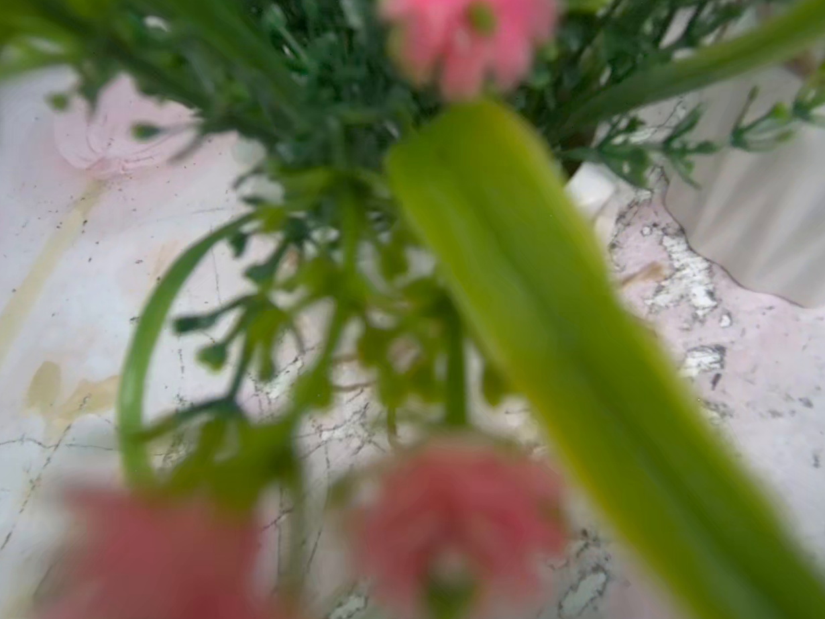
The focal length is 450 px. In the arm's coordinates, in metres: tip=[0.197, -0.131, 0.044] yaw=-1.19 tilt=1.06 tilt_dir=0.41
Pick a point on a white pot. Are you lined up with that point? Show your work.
White pot: pixel (818, 217)
Spot straight below the gripper: (470, 549)
Error right in the picture ≈ 0.099 m
Error up in the picture ≈ 0.072 m
Picture right, in the arm's axes = (cos(yaw), sin(yaw)) = (cos(-1.19), sin(-1.19)) = (0.372, -0.928)
Picture up, in the arm's axes = (-sin(yaw), cos(yaw)) = (0.928, 0.372)
Move = error right * picture right + error up * picture up = 0.099 * (0.372, -0.928) + 0.072 * (0.928, 0.372) = (0.104, -0.065) m
Target = tip + move = (0.197, -0.131) + (0.104, -0.065) = (0.301, -0.196) m
Length of the move = sqrt(0.104^2 + (-0.065)^2) = 0.123 m
Lined up (within 0.02 m)? 0.123 >= 0.02, so no
